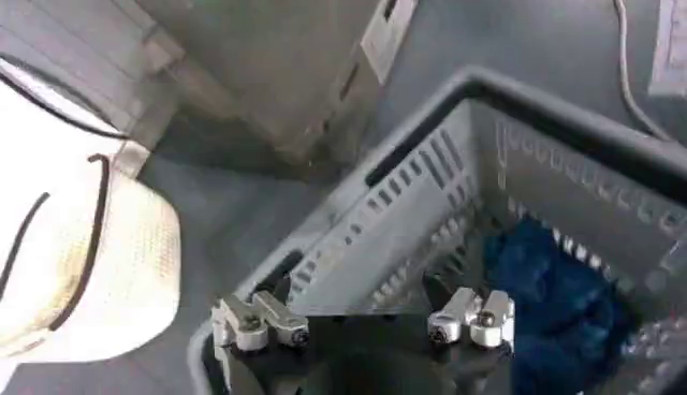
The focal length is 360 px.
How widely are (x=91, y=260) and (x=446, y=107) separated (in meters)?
0.55

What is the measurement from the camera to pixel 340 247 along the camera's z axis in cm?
38.8

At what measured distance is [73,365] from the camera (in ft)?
2.50

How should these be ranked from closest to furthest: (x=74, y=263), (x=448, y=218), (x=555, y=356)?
(x=555, y=356), (x=448, y=218), (x=74, y=263)

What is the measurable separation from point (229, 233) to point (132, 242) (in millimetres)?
168

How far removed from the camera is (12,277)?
614 mm

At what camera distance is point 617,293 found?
0.35 metres

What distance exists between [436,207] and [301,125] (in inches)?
8.94

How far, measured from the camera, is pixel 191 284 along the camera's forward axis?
0.70m

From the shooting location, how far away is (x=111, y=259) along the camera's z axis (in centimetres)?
56.9

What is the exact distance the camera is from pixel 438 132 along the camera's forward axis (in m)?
0.35

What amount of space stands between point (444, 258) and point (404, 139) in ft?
0.70

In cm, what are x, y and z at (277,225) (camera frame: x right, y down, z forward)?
(-12.4, 4.4, 65.6)

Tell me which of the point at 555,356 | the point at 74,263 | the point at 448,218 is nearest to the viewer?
the point at 555,356

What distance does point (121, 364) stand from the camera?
69.5 centimetres

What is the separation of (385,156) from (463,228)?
187mm

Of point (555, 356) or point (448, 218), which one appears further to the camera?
point (448, 218)

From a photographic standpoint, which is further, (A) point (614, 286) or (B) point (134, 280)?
(B) point (134, 280)

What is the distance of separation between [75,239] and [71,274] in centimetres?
6.6

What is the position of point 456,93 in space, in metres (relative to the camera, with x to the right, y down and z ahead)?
(0.107, -0.103, 0.338)

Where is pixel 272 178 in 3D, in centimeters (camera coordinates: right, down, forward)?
(-14.4, -4.7, 70.8)

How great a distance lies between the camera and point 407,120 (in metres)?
0.35

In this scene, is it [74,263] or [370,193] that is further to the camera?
[74,263]
